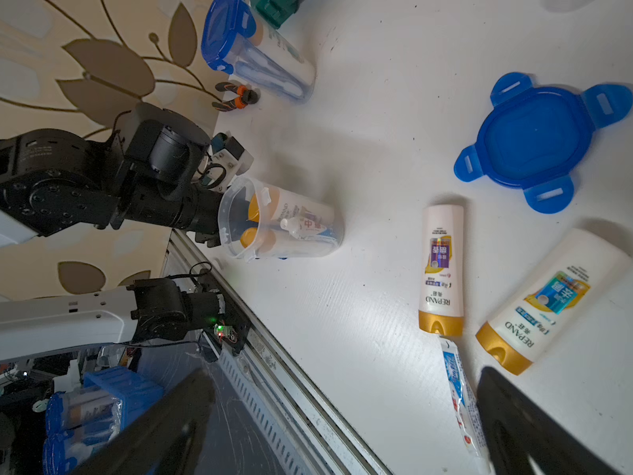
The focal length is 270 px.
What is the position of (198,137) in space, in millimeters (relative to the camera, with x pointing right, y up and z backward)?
(-121, 97, -286)

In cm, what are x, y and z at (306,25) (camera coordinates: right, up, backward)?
(-1.4, 33.0, -44.0)

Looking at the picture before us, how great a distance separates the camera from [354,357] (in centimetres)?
33.1

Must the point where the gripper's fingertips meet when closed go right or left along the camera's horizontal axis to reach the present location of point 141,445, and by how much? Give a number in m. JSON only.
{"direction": "left", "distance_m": 0.052}

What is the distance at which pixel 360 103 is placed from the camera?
353mm

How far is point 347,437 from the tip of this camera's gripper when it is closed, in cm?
29.4

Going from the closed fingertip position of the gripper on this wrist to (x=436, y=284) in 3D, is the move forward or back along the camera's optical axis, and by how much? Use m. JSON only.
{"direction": "forward", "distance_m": 0.151}

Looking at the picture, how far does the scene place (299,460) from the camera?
0.375 m

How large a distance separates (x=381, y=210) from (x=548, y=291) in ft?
0.583

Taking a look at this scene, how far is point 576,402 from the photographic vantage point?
0.633ft

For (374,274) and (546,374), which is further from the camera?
(374,274)

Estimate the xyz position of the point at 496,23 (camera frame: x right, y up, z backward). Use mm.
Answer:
(182, 202, -249)

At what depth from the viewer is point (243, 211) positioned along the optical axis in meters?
0.313

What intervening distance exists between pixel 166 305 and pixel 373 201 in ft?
1.194

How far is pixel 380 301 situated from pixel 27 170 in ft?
1.153

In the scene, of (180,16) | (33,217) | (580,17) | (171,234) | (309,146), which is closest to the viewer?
(580,17)

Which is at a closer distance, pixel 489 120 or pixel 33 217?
pixel 489 120

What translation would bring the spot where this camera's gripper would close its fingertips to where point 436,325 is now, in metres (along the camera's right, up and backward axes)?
(0.107, -0.029, -0.151)

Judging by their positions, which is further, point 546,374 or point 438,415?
point 438,415

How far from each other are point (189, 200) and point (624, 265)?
429 mm

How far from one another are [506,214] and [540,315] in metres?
0.087

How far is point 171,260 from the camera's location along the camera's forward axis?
728mm

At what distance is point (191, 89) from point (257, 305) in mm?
507

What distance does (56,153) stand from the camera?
0.266 m

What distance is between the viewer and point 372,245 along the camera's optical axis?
0.325m

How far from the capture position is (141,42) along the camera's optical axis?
1.839 ft

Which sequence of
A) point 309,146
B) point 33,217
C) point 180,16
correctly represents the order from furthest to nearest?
point 180,16 → point 309,146 → point 33,217
